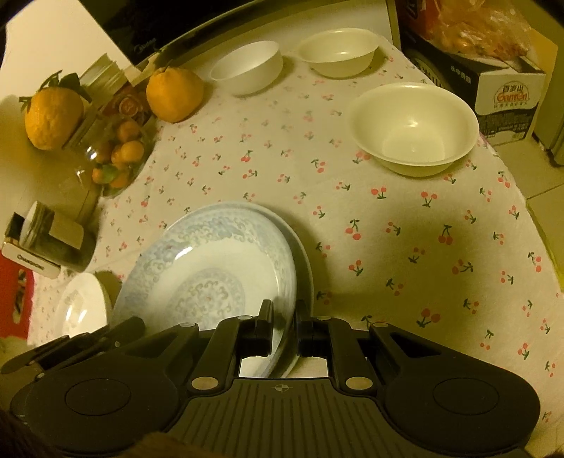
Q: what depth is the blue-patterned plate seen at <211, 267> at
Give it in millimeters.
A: About 197 mm from the camera.
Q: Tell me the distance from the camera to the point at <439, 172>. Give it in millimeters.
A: Maybe 194 mm.
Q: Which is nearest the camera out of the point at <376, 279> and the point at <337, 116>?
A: The closer one is the point at <376, 279>.
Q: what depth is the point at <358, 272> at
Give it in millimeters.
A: The point at <358, 272> sits about 189 mm away.
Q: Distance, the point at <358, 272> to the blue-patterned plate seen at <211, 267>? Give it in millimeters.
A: They're about 112 mm apart.
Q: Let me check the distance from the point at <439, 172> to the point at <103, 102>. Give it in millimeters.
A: Around 477 mm.
